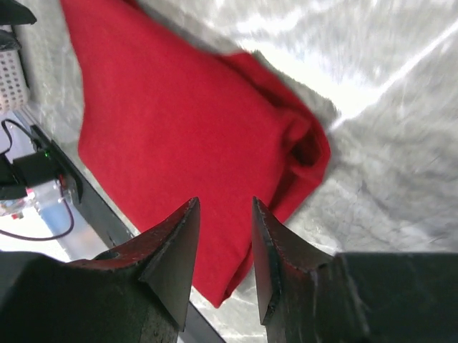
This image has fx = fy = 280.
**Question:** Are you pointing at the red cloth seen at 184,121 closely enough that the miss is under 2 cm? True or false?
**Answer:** False

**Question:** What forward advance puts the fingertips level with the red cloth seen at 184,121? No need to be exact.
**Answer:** 8 cm

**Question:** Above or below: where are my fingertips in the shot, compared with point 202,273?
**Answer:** Above

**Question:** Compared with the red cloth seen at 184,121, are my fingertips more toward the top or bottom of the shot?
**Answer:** Bottom

